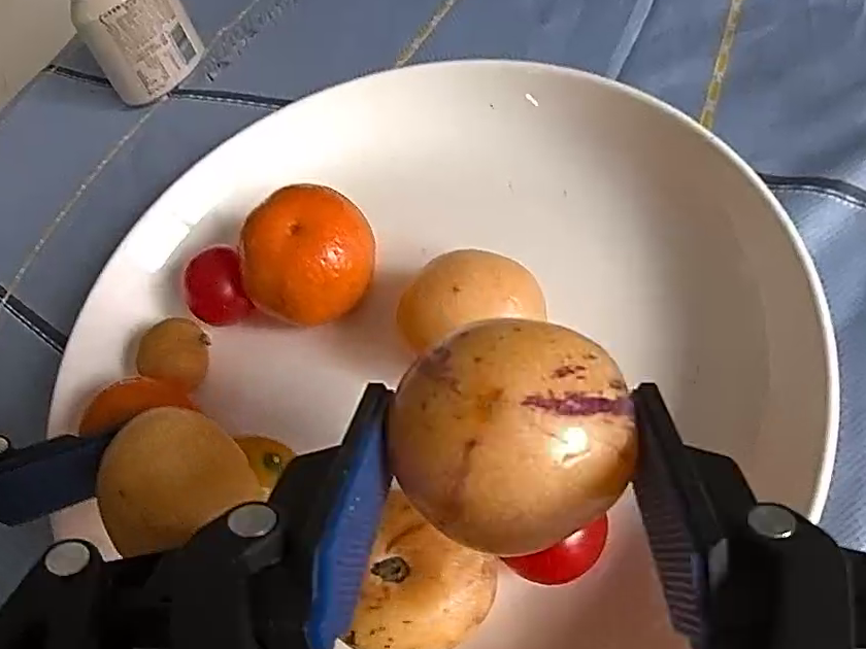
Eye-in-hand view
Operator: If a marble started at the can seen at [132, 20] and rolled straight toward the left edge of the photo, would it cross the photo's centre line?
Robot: No.
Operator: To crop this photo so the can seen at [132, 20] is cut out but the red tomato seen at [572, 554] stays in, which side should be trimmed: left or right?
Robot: Left.
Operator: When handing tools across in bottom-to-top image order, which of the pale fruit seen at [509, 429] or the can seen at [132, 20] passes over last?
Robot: The can.
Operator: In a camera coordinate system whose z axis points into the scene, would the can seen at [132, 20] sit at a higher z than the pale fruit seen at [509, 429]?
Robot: Yes.
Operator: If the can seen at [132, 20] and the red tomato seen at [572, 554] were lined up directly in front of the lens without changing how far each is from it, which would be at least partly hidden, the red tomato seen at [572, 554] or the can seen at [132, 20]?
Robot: The can.
